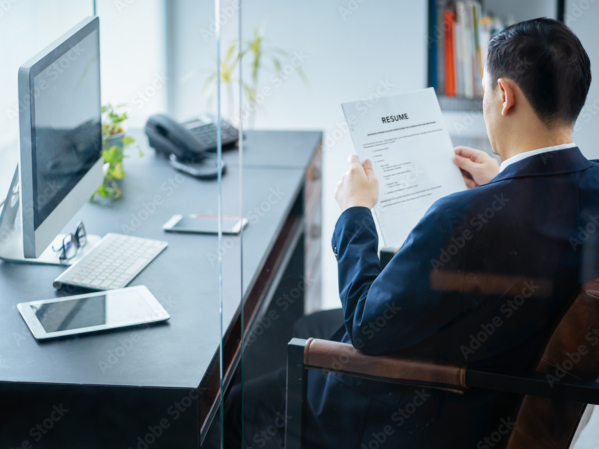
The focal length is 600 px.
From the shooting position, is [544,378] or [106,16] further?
[106,16]

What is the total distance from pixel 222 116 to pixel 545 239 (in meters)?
1.41

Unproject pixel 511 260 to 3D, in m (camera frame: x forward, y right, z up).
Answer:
(0.92, 0.33, -0.06)

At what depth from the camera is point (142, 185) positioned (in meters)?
1.87

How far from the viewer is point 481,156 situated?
109 centimetres

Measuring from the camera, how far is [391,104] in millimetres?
1064

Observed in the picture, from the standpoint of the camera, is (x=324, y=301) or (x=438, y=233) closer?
(x=438, y=233)

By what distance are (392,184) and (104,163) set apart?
3.47ft

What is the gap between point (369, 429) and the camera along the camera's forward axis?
1037 mm

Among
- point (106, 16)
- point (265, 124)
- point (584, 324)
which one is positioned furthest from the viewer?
point (106, 16)

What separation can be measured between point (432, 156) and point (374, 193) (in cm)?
14

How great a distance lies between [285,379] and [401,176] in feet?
1.33

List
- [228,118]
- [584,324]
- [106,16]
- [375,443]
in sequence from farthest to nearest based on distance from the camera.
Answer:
[106,16] > [228,118] > [375,443] > [584,324]

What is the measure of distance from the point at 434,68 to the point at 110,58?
1934 mm

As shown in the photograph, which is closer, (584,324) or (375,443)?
(584,324)

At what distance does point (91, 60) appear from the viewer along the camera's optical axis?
4.97ft

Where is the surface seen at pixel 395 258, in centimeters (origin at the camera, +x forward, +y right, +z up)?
(94, 15, -5)

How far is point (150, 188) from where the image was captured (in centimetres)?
184

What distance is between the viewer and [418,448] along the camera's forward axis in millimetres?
1032

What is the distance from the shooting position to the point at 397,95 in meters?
1.07

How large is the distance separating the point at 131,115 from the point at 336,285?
1.97 metres

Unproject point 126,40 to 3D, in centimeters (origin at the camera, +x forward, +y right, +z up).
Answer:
(275, -78, 83)

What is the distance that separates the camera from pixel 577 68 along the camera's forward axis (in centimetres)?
93
